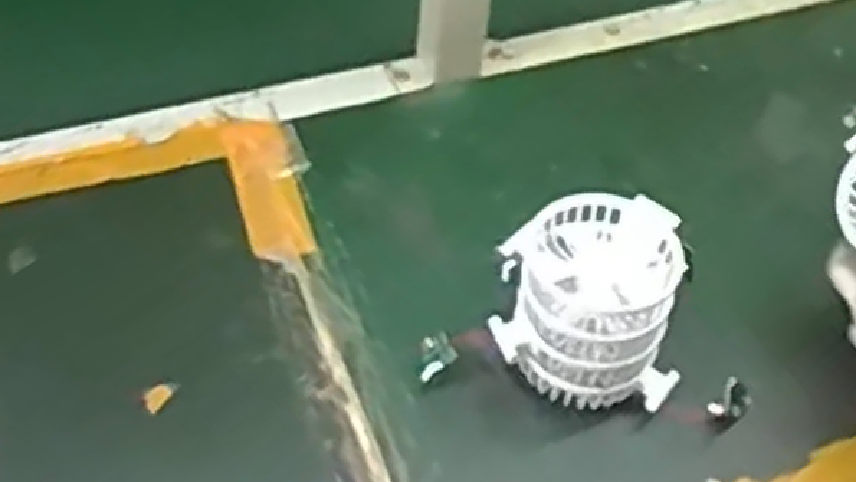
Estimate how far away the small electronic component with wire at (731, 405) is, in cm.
68.8
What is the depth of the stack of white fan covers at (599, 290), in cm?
68.7
